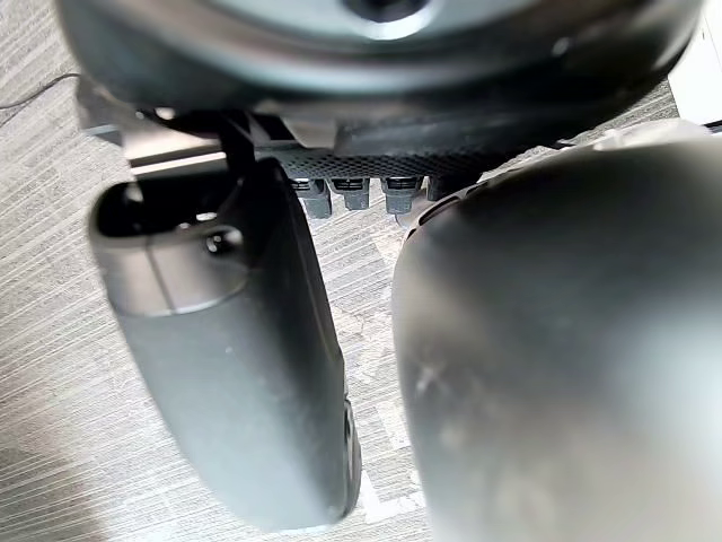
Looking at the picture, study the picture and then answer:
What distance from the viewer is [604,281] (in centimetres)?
6.9

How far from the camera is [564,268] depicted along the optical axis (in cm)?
7.3

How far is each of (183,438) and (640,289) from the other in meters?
0.09

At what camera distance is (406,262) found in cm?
8.9

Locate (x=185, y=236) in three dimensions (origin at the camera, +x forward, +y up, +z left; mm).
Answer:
(47, 5, 25)

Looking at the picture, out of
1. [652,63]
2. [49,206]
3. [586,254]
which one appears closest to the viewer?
[652,63]

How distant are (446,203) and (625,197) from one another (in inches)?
1.65

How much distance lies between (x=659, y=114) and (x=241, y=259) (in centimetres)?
67.4

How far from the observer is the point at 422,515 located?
2.534ft

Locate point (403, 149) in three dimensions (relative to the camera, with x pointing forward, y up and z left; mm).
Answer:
(64, 24, -7)

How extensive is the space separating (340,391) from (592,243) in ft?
0.22

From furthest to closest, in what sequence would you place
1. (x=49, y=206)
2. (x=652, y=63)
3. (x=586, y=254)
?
(x=49, y=206)
(x=586, y=254)
(x=652, y=63)

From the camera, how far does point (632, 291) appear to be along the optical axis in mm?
65

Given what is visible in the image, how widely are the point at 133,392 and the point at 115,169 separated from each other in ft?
1.68

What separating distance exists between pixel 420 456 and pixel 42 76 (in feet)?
3.26

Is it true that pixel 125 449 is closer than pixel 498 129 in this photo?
No

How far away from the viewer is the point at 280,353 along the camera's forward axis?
2.33 inches

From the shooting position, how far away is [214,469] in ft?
0.21

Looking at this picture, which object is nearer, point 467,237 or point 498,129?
point 498,129

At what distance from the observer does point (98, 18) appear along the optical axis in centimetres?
4.1

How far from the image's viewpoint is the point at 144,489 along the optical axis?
884 millimetres

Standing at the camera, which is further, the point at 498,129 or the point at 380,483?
the point at 380,483

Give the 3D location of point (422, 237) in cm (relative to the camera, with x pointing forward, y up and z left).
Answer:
(8.7, 1.0, -1.4)
